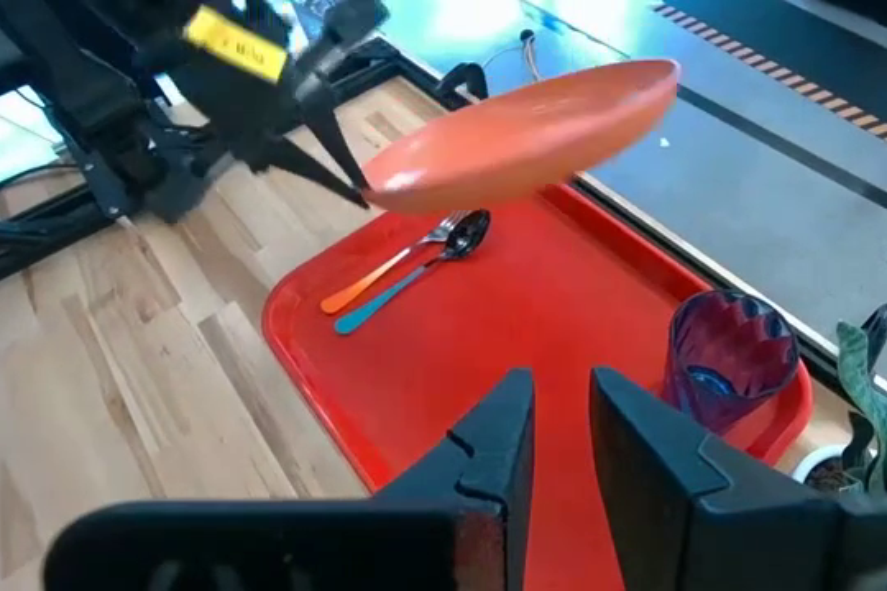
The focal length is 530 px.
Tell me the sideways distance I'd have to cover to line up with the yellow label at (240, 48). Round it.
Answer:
Left: 15 cm.
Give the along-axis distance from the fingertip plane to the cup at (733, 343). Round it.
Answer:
29 cm.
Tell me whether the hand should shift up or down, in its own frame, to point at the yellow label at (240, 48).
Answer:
Up.
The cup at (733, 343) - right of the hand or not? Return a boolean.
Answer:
True
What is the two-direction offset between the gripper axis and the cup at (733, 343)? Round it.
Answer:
Right: 16 cm, then down: 13 cm.
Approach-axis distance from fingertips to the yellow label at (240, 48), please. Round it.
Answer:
19 cm.
